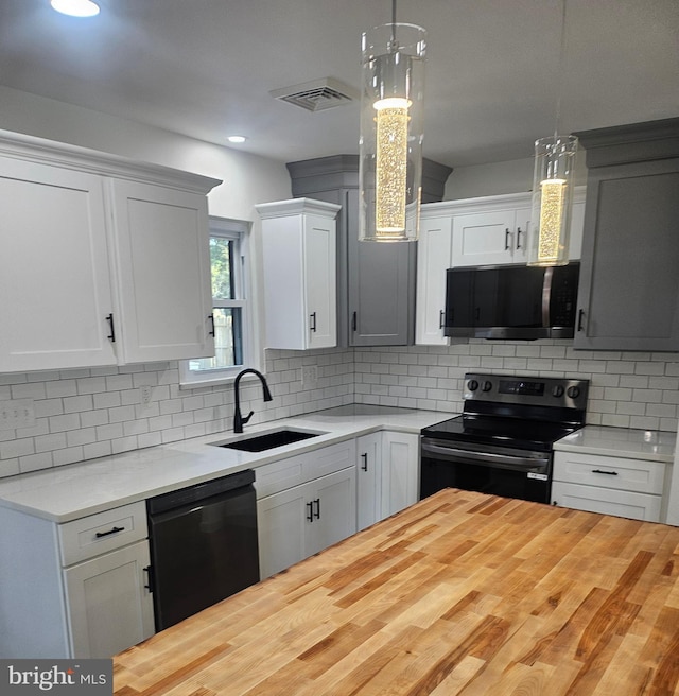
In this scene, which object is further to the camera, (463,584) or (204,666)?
(463,584)

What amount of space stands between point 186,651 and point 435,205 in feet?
9.55

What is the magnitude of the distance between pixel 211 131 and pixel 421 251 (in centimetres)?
150

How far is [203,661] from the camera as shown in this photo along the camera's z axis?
3.38 ft

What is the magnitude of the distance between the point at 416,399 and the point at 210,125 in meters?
2.30

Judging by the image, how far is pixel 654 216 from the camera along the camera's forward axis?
8.84 ft

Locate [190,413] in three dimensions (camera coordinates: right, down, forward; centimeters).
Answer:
(-85, 37, 300)

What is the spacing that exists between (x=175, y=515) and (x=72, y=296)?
0.98 m

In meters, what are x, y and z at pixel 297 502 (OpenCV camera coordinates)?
(-0.22, 0.83, 2.83)

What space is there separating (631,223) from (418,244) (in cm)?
125

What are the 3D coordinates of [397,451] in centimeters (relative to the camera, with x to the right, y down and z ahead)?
(37, 65, 334)

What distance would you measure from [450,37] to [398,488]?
248 cm

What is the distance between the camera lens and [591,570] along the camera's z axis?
1405 millimetres

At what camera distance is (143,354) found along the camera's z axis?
7.81 feet

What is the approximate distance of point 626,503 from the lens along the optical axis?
2627mm

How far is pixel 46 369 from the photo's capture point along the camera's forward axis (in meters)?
2.05

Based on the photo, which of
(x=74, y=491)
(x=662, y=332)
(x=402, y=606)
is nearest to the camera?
(x=402, y=606)

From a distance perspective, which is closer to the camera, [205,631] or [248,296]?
[205,631]

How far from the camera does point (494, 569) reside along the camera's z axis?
1.41 meters

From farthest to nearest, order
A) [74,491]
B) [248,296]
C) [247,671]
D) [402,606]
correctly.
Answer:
[248,296] → [74,491] → [402,606] → [247,671]

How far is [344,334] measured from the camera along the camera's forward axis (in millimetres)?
3502

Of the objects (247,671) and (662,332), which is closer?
(247,671)

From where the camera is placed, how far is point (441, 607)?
122 centimetres
